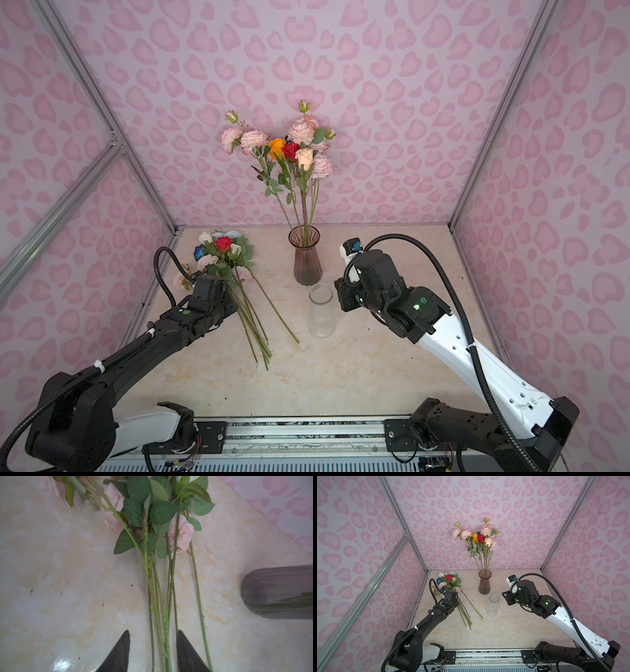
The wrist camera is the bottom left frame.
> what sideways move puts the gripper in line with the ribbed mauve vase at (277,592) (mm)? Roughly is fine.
231 right
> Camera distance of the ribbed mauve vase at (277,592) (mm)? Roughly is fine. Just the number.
200
